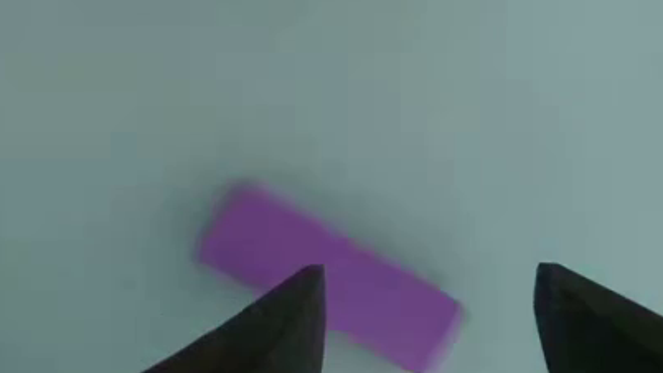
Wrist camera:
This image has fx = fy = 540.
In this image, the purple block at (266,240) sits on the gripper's left.
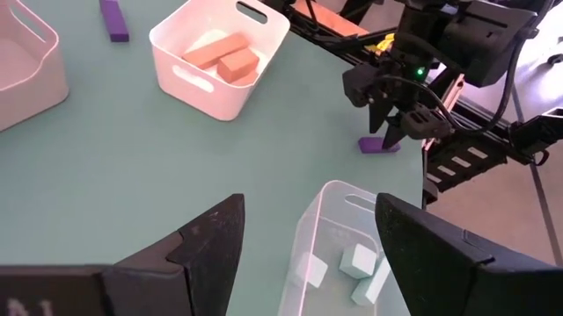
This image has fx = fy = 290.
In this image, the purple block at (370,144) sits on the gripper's right.
